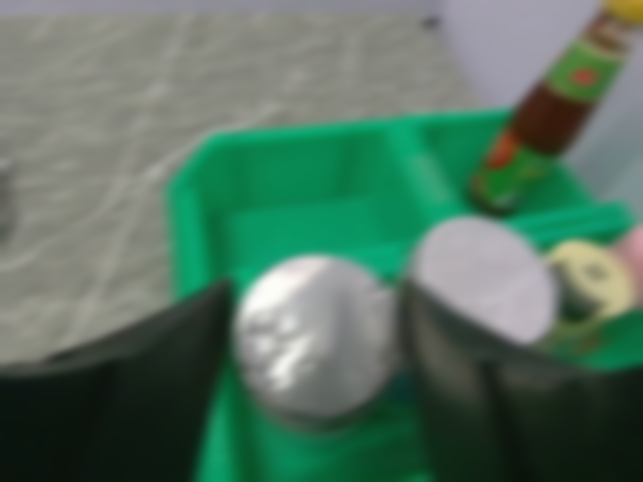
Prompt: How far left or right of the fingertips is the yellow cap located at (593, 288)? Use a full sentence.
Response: The left-right offset of the yellow cap located at (593, 288) with respect to the end effector is 14.4 centimeters to the right.

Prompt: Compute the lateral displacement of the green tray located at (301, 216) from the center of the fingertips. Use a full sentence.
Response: The sideways correction needed to align the end effector with the green tray located at (301, 216) is 2.0 centimeters to the left.

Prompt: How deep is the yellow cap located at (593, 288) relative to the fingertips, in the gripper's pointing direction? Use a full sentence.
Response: Moving straight along its axis, the tool tip reaches the level of the yellow cap located at (593, 288) after 3.1 centimeters.

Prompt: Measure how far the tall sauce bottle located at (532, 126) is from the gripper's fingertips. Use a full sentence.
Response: Distance from the claw tips to the tall sauce bottle located at (532, 126) is estimated at 23.6 centimeters.

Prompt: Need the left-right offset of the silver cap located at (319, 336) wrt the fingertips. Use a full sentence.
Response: With respect to the gripper tips, the lateral displacement of the silver cap located at (319, 336) is 0.3 centimeters to the right.

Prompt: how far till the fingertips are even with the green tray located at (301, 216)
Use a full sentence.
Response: Looking down the gripper's axis, the fingertips are behind the green tray located at (301, 216) by 15.2 centimeters.

